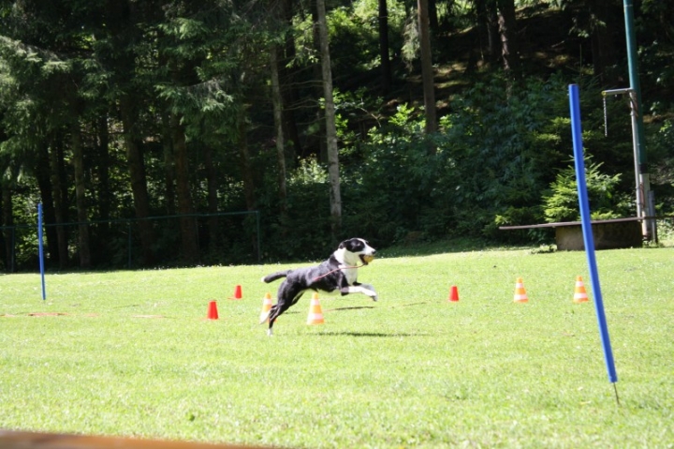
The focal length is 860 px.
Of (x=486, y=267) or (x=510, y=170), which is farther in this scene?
(x=510, y=170)

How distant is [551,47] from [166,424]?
48.7 metres

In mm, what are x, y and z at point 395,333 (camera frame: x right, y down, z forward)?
(804, 1492, 11820)

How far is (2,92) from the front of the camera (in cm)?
3431

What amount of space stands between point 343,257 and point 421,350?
9.58ft

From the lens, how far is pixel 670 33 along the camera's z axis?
128 feet

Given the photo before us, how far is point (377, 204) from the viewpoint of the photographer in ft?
115

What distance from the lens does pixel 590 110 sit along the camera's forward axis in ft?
105

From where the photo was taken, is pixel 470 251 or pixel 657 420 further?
pixel 470 251

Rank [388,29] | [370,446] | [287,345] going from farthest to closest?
[388,29], [287,345], [370,446]

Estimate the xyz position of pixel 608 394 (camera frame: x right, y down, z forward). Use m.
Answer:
(2.30, 1.44, 7.30)

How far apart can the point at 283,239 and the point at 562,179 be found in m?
11.9

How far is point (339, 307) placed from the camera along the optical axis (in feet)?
52.5

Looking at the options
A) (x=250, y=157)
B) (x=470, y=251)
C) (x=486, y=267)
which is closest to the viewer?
(x=486, y=267)

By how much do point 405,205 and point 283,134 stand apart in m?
6.87

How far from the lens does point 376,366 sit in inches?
360

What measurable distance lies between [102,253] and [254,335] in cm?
3102

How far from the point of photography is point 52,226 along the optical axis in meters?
42.1

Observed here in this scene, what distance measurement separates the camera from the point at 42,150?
3959cm

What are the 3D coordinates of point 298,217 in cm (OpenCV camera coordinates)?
(-162, -27, 3588)

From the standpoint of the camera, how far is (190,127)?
32.7 meters

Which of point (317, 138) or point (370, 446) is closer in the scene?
point (370, 446)

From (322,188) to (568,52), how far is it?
21.6 metres
